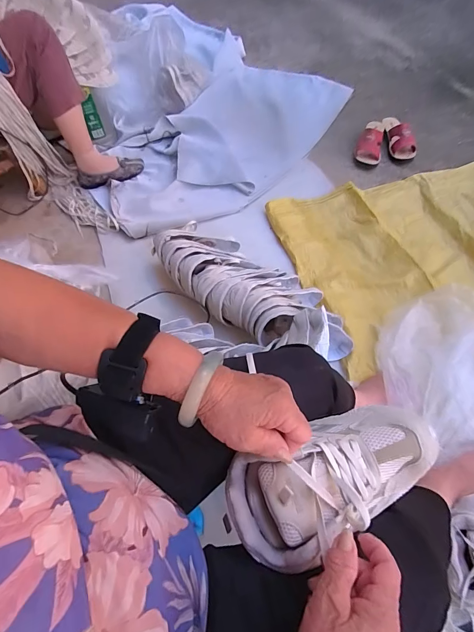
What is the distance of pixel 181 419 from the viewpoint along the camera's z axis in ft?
0.90

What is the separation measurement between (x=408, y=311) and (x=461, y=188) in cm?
59.1

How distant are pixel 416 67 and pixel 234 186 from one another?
105.3cm

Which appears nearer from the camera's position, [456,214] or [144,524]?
[144,524]

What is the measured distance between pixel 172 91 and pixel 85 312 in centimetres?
128.0

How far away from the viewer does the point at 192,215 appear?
1.09m

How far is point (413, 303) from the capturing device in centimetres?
77.7

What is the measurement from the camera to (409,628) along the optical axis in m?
0.32

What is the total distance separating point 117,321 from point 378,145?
46.90 inches

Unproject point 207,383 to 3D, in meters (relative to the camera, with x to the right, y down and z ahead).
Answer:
(-0.023, 0.052, 0.266)

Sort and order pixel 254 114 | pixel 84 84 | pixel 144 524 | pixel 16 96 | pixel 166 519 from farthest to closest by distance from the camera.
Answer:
pixel 254 114 > pixel 84 84 > pixel 16 96 > pixel 166 519 > pixel 144 524

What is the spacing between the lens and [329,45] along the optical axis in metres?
1.56

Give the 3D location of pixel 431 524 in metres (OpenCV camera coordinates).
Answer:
(0.308, 0.330, 0.541)

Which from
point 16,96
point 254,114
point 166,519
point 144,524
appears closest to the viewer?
point 144,524

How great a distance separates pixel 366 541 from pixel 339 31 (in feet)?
6.49

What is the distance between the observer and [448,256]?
3.142ft

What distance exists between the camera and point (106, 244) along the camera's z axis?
3.502ft

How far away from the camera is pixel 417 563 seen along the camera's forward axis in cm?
34.4

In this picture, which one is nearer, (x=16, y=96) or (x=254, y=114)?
(x=16, y=96)

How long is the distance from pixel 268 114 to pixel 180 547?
1513 mm

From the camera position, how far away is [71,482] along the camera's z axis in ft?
0.89

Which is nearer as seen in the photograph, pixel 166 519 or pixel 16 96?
pixel 166 519

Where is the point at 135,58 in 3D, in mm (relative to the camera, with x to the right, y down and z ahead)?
(-409, -1042, 1383)
